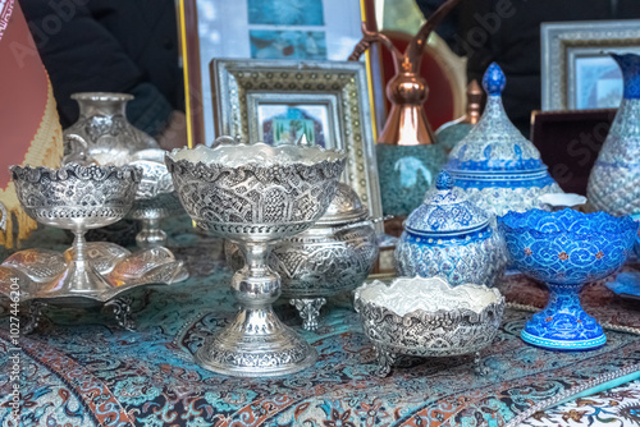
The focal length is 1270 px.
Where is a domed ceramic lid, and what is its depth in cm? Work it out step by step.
Pixel: (494, 137)
Edges: (493, 63), (496, 170)
Apparent size = √((496 − 493)² + (170 − 63)²) = 107 px
Real size ≈ 13.6 cm
Depth = focal length × real size / apparent size = 1270 × 13.6 / 107 = 161.4 cm
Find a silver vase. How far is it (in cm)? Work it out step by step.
Pixel: (103, 131)
Edges: (65, 129), (154, 139)
Apparent size = √((154 − 65)² + (139 − 129)²) = 90 px
Real size ≈ 11.9 cm
Depth = focal length × real size / apparent size = 1270 × 11.9 / 90 = 167.9 cm
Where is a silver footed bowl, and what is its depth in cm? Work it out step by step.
Pixel: (256, 224)
Edges: (254, 145), (256, 375)
Apparent size = √((256 − 254)² + (375 − 145)²) = 230 px
Real size ≈ 23.9 cm
Depth = focal length × real size / apparent size = 1270 × 23.9 / 230 = 132.0 cm
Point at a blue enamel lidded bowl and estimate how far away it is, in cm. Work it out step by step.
Pixel: (451, 240)
Edges: (408, 216), (503, 271)
Apparent size = √((503 − 408)² + (271 − 216)²) = 110 px
Real size ≈ 12.4 cm
Depth = focal length × real size / apparent size = 1270 × 12.4 / 110 = 143.2 cm
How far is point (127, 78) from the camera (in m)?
1.969
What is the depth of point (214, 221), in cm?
131.0
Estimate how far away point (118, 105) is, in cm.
170.7
